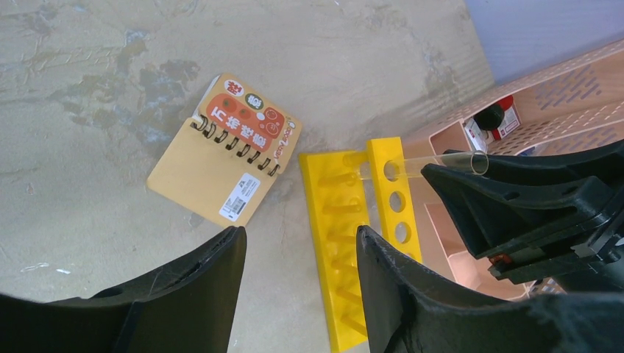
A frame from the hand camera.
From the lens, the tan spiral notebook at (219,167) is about 0.31m away.
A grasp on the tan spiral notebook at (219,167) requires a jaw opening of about 0.10m.
